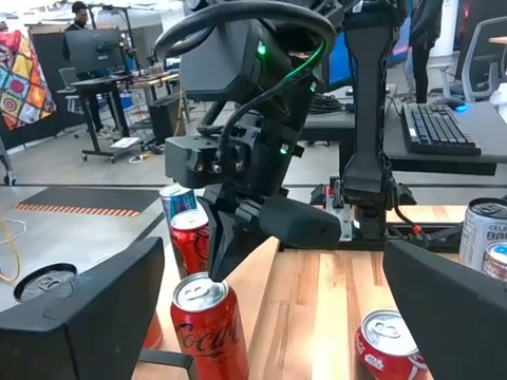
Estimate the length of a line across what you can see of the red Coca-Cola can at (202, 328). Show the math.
Physical size: about 6.0 cm
Edge pixels: (176, 334), (239, 322)
Size in pixels = sqrt((239 - 176)^2 + (334 - 322)^2) = 64 px
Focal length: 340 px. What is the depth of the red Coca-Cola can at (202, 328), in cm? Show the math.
Distance from the camera = focal length * physical size / size in pixels = 340 * 6.0 / 64 = 31.9 cm
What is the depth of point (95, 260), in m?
2.278
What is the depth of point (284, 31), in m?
0.257
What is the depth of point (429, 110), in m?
1.112
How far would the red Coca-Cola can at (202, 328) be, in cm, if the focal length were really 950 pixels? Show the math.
Distance from the camera = focal length * physical size / size in pixels = 950 * 6.0 / 64 = 89.1 cm
